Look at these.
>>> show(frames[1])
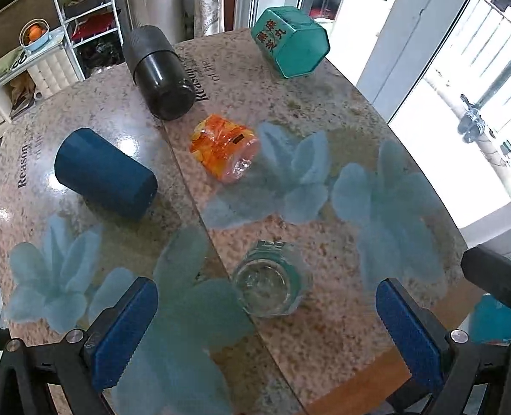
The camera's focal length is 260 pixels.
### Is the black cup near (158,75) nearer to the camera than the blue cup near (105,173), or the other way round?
The blue cup.

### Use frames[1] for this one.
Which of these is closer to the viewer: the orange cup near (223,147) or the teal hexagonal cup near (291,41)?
The orange cup.

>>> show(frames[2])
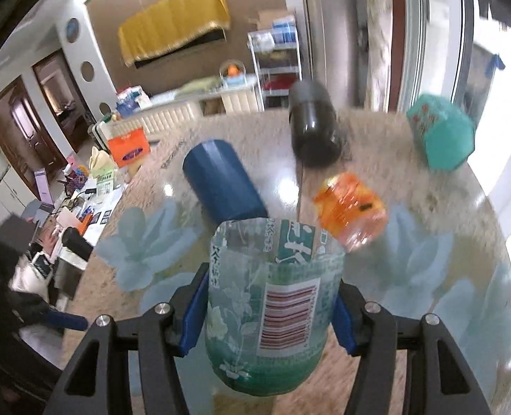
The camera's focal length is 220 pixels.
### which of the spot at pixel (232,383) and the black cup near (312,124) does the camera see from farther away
The black cup near (312,124).

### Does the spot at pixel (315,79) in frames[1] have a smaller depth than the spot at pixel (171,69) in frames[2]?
Yes.

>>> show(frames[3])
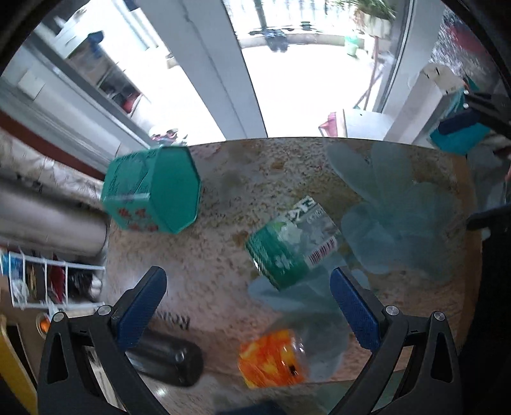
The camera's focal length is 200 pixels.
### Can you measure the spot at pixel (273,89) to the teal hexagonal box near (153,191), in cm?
Around 144.6 cm.

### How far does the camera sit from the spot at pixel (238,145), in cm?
Around 27.0 cm.

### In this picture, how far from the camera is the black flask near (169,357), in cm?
Around 16.0 cm.

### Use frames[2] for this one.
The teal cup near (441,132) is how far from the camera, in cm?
Around 21.5 cm.

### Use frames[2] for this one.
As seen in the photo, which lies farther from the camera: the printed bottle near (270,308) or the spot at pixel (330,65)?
The spot at pixel (330,65).

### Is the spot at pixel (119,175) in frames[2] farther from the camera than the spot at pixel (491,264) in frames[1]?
Yes.

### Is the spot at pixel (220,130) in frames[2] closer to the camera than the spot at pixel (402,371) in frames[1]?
No.

